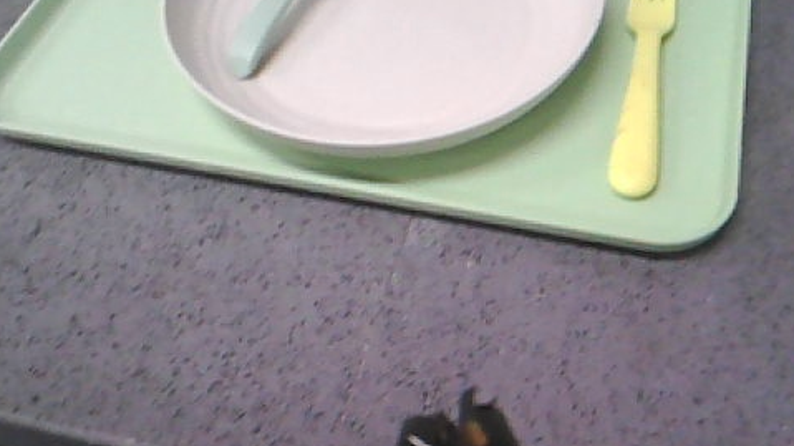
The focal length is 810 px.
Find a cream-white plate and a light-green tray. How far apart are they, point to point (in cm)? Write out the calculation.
Cream-white plate: at (425, 47), depth ≈ 43.2 cm
Light-green tray: at (83, 77), depth ≈ 42.7 cm
Gap in the image plane ≈ 17.8 cm
Depth gap = 43.2 − 42.7 = 0.5 cm
Total distance = √(gap in the image plane² + depth gap²) = √(17.8² + 0.5²) = 17.8 cm
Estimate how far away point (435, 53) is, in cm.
42.9
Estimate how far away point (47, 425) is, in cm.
31.7
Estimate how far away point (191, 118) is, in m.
0.408
